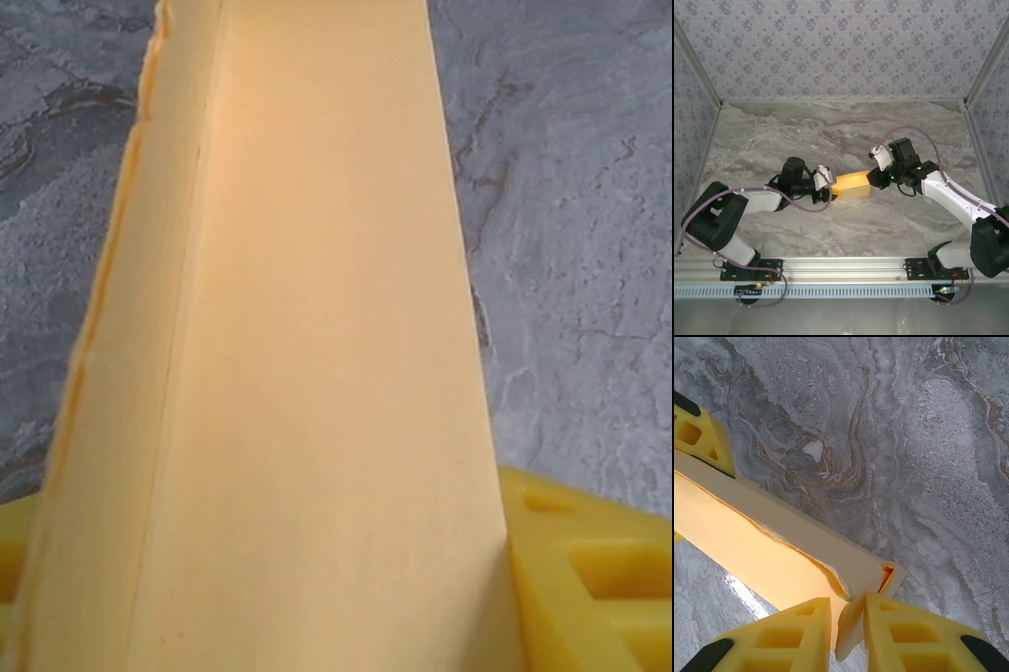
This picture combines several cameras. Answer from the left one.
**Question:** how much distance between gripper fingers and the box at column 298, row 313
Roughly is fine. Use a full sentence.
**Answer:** The separation between the fingertips and the box at column 298, row 313 measures 0.03 meters.

